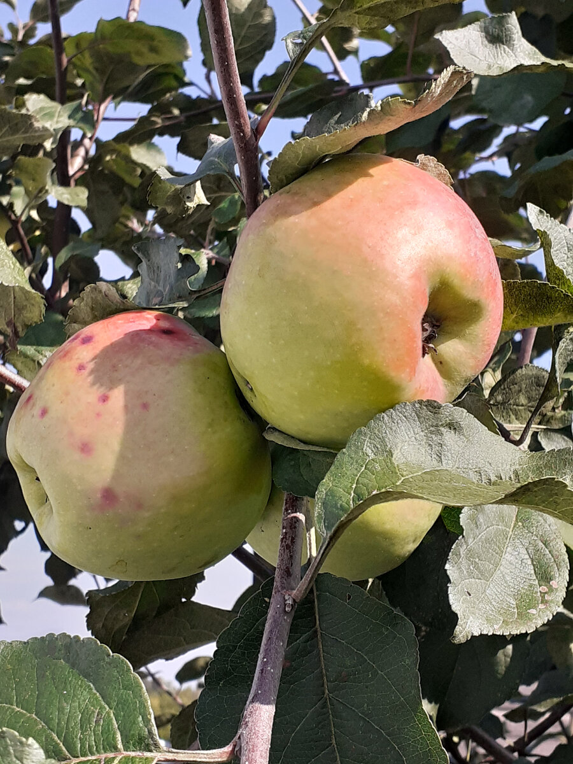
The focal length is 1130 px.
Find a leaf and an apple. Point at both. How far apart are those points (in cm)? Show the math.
Leaf: pixel (358, 125), depth ≈ 30.1 cm
Apple: pixel (358, 297), depth ≈ 29.2 cm
Gap across the image ≈ 4.6 cm
Depth gap = 30.1 − 29.2 = 0.9 cm
Straight-line distance = √(gap across the image² + depth gap²) = √(4.6² + 0.9²) = 4.7 cm
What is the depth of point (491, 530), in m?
0.34
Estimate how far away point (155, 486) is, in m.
0.33
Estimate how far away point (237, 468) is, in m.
0.34
